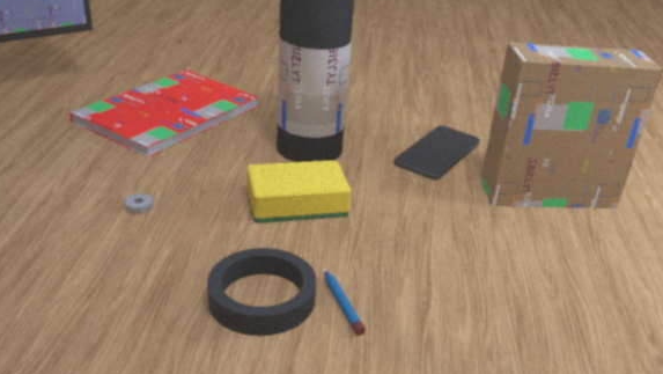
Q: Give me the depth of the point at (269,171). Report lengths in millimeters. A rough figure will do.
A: 811
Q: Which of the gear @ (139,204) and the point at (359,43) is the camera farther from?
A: point at (359,43)
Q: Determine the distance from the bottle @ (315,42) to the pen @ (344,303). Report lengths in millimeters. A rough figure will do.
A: 324
